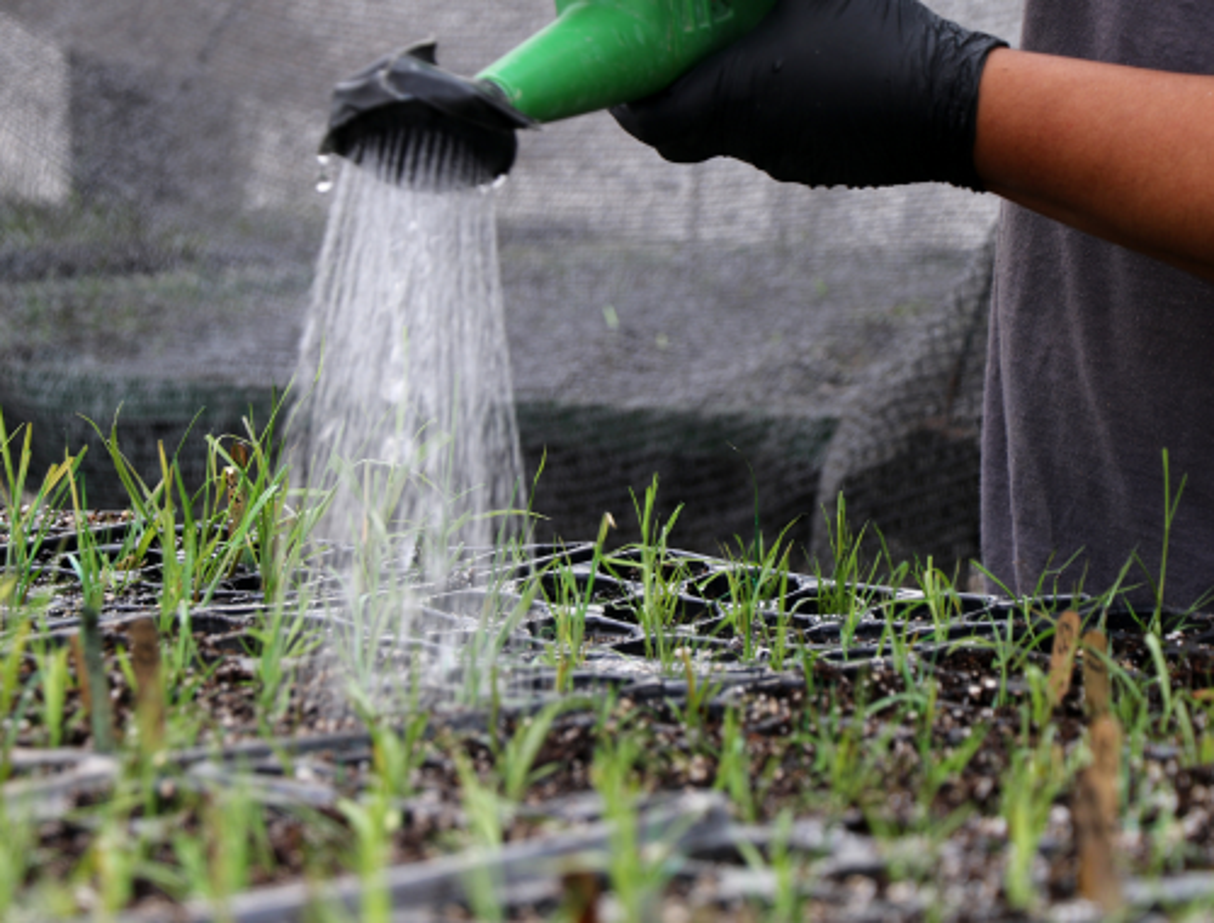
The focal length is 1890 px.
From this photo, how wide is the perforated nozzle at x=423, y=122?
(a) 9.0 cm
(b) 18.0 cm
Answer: a
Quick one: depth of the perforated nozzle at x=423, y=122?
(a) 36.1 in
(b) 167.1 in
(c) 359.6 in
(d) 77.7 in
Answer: a
